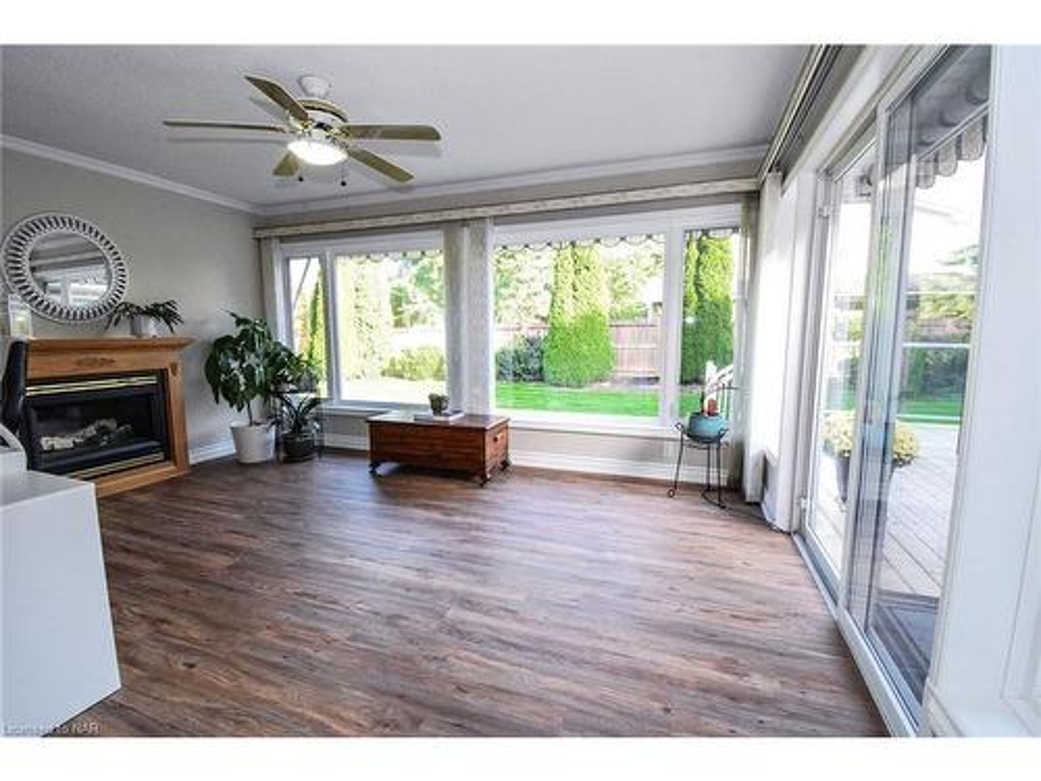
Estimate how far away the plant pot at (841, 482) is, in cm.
229.5
